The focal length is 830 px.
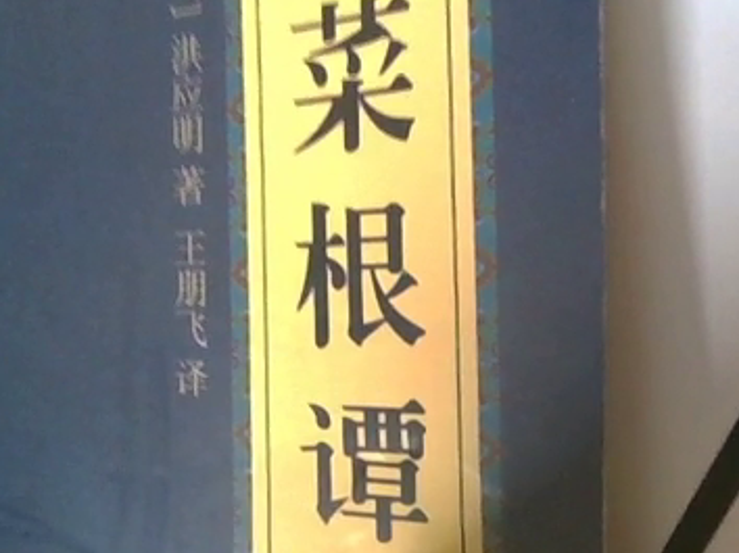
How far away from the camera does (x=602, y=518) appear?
0.261 feet

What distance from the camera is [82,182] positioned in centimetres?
11.2

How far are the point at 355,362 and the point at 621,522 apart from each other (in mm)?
35

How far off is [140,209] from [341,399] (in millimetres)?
36

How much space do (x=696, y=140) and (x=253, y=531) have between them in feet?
0.22

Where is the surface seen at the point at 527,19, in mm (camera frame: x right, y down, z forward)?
(16, -25, 82)

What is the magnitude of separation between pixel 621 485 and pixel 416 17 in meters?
0.06

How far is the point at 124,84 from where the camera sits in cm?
10.9

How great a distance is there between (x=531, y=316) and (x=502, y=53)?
0.087 ft

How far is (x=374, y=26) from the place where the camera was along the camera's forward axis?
91mm

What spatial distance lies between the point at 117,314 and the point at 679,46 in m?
0.07

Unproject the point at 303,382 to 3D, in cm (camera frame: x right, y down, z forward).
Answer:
(-0.7, 1.2, 9.6)

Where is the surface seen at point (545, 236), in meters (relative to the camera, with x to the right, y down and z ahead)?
(0.018, -0.004, 0.082)

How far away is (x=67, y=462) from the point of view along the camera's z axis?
11.3cm

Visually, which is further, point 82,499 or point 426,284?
point 82,499

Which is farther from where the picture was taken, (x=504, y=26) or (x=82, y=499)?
(x=82, y=499)

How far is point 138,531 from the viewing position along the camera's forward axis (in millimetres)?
107

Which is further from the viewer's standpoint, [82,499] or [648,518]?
[82,499]

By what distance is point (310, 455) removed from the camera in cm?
9.5

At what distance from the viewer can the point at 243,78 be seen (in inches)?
3.92

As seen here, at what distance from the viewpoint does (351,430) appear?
0.09 metres
